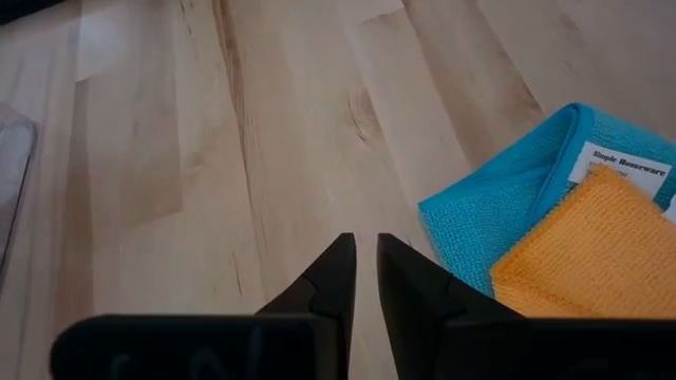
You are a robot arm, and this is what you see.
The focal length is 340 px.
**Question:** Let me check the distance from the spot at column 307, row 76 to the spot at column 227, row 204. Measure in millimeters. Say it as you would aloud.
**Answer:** One hundred five millimetres.

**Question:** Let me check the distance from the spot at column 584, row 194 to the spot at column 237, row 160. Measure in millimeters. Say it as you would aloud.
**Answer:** One hundred ninety-seven millimetres.

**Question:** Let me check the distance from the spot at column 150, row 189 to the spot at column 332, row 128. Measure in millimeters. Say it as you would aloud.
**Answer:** One hundred thirty-one millimetres.

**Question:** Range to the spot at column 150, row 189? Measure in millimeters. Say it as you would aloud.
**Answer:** Two hundred thirty-three millimetres.

